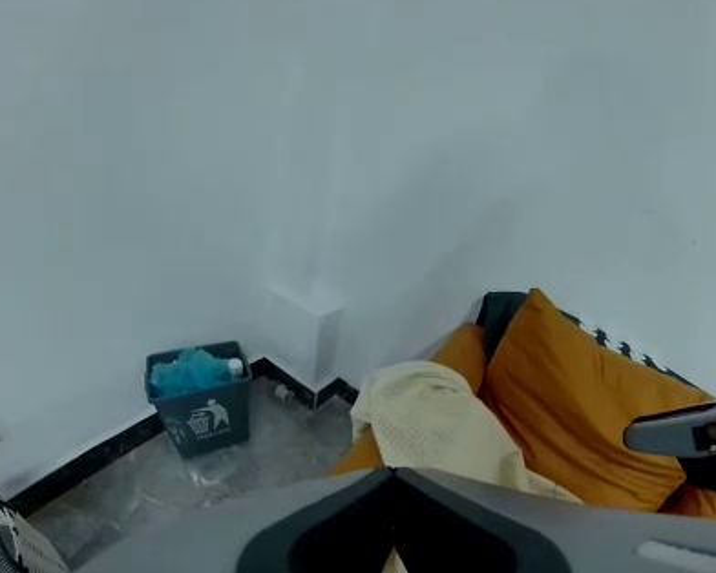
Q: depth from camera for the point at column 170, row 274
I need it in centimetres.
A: 65.3 cm
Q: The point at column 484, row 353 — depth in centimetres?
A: 52.4 cm
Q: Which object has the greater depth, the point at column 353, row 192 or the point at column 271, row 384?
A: The point at column 271, row 384
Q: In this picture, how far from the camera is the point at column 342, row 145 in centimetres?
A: 75.5 cm
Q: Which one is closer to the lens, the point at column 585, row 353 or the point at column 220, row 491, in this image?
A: The point at column 585, row 353
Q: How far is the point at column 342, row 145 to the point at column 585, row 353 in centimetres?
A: 76.0 cm
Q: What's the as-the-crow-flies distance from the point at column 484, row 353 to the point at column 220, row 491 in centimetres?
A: 79.1 cm
